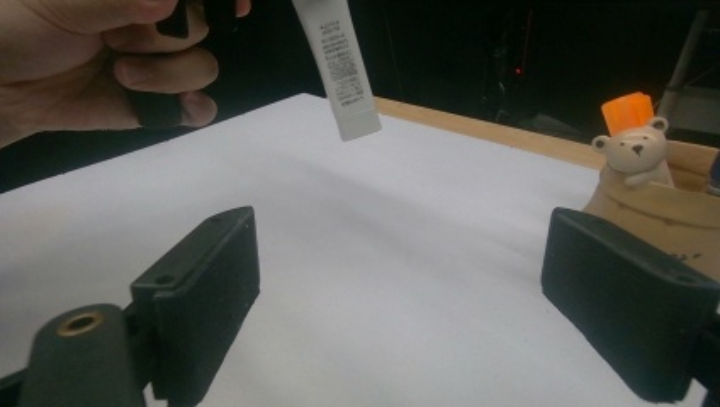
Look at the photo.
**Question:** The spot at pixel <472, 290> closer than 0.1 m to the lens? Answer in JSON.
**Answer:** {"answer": false}

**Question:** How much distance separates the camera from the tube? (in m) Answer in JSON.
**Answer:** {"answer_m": 0.165}

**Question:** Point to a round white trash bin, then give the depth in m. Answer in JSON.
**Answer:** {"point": null, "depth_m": null}

